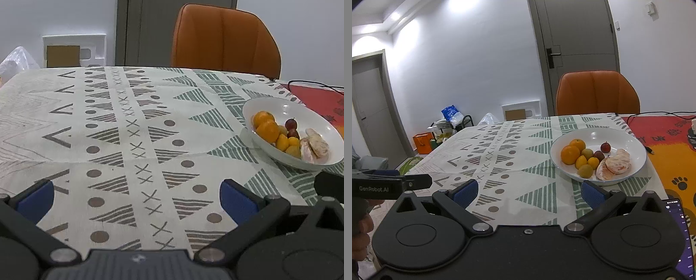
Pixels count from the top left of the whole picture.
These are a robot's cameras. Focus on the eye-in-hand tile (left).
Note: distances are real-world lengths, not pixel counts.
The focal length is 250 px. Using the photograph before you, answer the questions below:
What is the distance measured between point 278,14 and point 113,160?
142.5 cm

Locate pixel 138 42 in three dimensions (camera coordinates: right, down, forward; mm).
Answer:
(-229, -701, 1719)

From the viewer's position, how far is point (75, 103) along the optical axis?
431 millimetres

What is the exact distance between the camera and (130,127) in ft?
1.262

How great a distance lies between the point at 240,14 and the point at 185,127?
0.742m

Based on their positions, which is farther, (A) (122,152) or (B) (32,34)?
(B) (32,34)

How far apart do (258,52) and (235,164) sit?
73.3cm

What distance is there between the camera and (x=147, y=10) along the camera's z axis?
159.7 cm

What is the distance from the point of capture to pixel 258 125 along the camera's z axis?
1.362ft

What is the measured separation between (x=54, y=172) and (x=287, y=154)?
0.313 metres

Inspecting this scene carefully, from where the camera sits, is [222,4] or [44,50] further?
[222,4]

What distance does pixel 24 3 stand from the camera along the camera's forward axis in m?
1.339

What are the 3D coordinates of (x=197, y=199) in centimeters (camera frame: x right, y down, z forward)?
(3.1, 7.1, 29.7)

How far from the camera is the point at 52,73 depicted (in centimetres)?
53.8

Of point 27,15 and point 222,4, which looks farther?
point 222,4

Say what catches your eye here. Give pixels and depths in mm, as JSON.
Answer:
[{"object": "patterned cloth", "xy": [106, 132], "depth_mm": 368}, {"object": "orange chair", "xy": [225, 40], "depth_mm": 913}]

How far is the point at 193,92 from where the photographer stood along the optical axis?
525mm

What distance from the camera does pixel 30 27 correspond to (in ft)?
4.748
